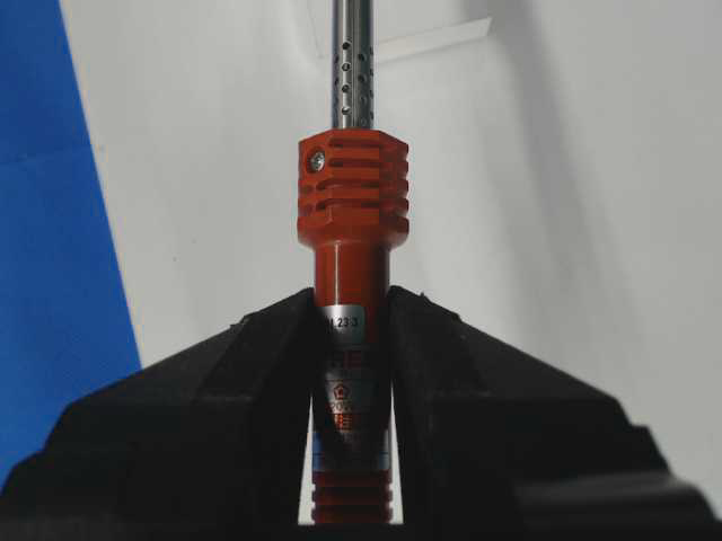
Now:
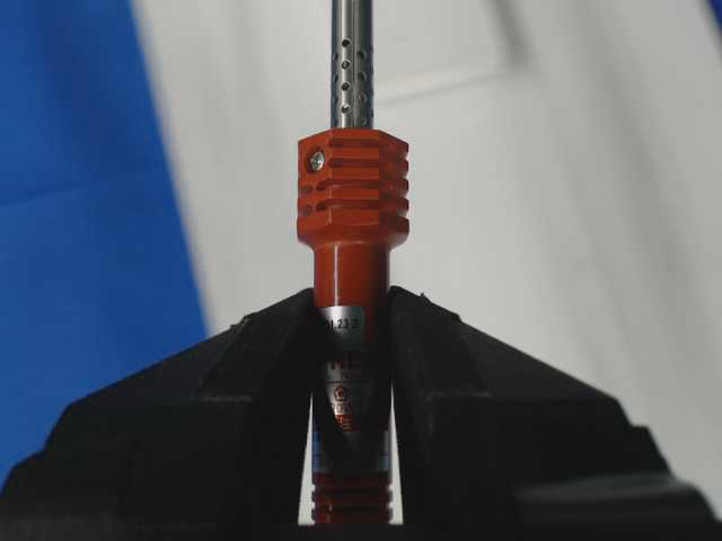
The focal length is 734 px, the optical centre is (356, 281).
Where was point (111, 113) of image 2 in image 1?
[15, 82]
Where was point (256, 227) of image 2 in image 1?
[193, 224]
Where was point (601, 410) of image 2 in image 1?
on the gripper
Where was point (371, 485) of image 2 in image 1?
on the gripper
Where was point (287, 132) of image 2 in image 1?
[226, 107]
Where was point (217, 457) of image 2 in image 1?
on the gripper
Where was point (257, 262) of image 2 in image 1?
[196, 266]
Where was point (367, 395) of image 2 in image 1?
moved
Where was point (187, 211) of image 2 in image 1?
[111, 205]
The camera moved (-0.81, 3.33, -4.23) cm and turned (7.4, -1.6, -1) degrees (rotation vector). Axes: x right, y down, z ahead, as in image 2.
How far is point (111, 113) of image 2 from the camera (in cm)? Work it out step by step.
In image 1: (15, 82)
Lens distortion: small
Without the rotation = (15, 82) rotated by (-7.4, 1.6, 1) degrees = (51, 177)
Disparity in y = 177 - 113 = 64 px
Pixels from centre = 177 - 281 = -104 px
Depth = (focal length * move down - pixels from centre * move ahead) / disparity = (734 * 3.33 - (-104) * (-4.23)) / 64 = (2444.22 - 439.92) / 64 = 2004.3 / 64 = 31.3 cm
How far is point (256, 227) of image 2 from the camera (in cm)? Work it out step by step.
In image 1: (193, 224)
Lens distortion: small
Without the rotation = (193, 224) rotated by (-7.4, 1.6, 1) degrees = (215, 316)
Disparity in y = 316 - 227 = 89 px
Pixels from centre = 316 - 281 = 35 px
Depth = (focal length * move down - pixels from centre * move ahead) / disparity = (734 * 3.33 - 35 * (-4.23)) / 89 = (2444.22 - (-148.05)) / 89 = 2592.27 / 89 = 29.1 cm
